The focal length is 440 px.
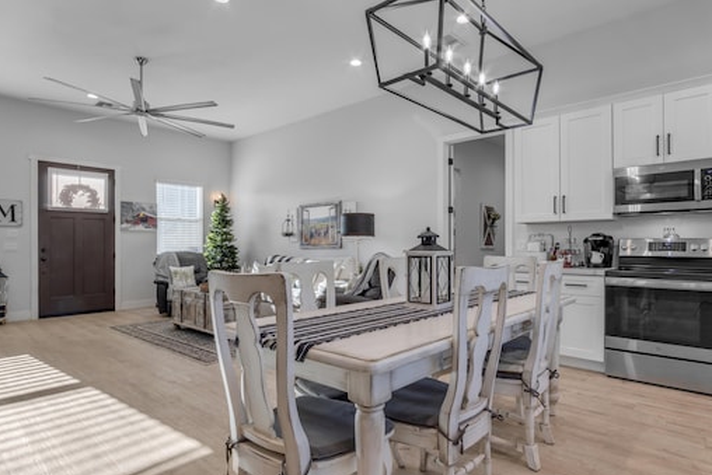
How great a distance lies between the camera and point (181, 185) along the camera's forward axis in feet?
26.2

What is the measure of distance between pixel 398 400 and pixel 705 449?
192 centimetres

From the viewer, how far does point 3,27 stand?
13.8 ft

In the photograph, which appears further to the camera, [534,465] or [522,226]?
[522,226]

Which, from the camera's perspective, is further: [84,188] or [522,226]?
[84,188]

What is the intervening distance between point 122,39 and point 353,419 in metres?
4.46

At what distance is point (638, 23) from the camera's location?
3906 mm

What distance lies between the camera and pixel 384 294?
2984 mm

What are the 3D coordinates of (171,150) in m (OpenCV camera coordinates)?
(-3.24, -1.53, 7.84)

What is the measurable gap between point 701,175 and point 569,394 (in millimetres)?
1979

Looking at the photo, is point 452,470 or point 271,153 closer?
point 452,470

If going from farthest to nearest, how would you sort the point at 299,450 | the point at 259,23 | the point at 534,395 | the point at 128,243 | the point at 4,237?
the point at 128,243
the point at 4,237
the point at 259,23
the point at 534,395
the point at 299,450

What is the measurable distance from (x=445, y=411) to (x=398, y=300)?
1.06m

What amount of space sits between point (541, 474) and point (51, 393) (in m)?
3.45

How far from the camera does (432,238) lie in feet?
7.07

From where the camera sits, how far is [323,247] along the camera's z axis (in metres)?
6.72

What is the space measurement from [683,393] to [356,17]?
161 inches

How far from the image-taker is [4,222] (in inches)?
242

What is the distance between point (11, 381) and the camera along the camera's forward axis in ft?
11.9

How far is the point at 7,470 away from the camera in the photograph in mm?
2238

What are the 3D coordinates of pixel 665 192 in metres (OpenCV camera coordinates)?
(2.53, -0.37, 3.54)

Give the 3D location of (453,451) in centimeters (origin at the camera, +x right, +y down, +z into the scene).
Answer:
(36, 78, 159)

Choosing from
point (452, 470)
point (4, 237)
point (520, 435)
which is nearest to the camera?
point (452, 470)
